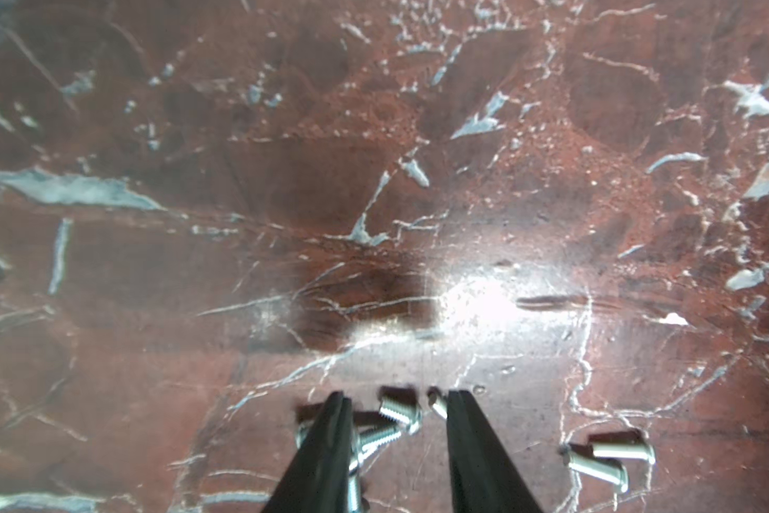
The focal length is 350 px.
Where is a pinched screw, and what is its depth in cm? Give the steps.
Pixel: (397, 411)
Opposite edges: (379, 410), (421, 420)
Size in pixels = √((421 - 379)² + (420 - 410)²) = 43 px
Actual size ≈ 1.5 cm
Depth = focal length · actual size / size in pixels = 350 · 1.5 / 43 = 12.2 cm
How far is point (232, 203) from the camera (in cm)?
9.4
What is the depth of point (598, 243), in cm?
10.9
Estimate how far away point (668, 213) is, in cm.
10.8
